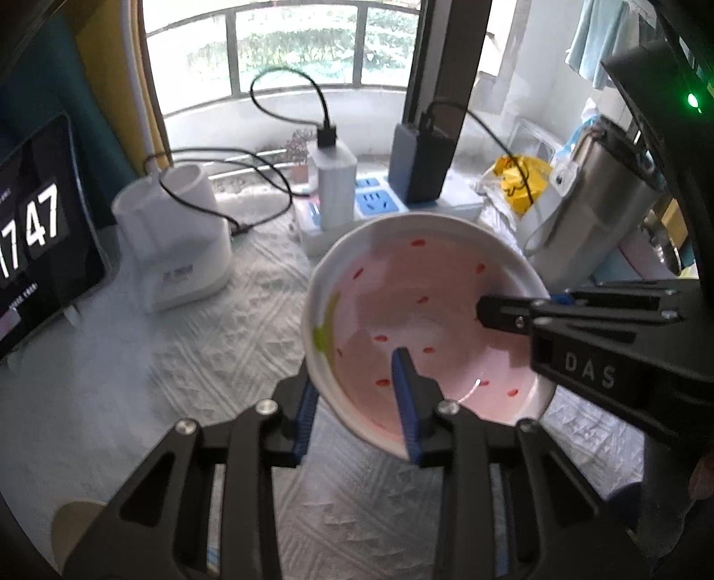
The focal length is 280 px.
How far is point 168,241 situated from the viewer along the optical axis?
0.18 metres

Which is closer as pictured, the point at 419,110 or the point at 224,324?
the point at 224,324

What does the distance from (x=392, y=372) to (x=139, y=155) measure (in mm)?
277

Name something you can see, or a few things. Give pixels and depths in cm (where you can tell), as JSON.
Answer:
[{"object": "white textured cloth", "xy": [214, 357], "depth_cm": 16.5}, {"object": "pink bowl", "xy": [424, 321], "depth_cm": 16.1}, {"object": "dark clock screen", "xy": [40, 250]}]

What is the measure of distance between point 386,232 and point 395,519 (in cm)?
16.4

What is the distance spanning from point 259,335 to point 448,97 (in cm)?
36.3

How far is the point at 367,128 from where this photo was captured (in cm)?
151.6

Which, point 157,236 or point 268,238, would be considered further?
point 268,238

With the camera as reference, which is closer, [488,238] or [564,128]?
[488,238]

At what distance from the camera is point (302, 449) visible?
0.244ft

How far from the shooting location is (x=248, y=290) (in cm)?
19.9

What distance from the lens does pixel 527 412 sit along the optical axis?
9.4cm

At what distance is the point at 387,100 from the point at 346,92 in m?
0.27

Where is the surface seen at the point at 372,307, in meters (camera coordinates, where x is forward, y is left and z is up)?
(0.153, -0.010, -0.011)

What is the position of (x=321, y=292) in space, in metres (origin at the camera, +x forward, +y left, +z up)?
(0.119, 0.014, -0.002)

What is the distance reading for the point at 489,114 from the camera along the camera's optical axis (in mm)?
1588

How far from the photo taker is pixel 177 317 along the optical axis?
0.582ft

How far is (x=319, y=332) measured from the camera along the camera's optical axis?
0.11 metres
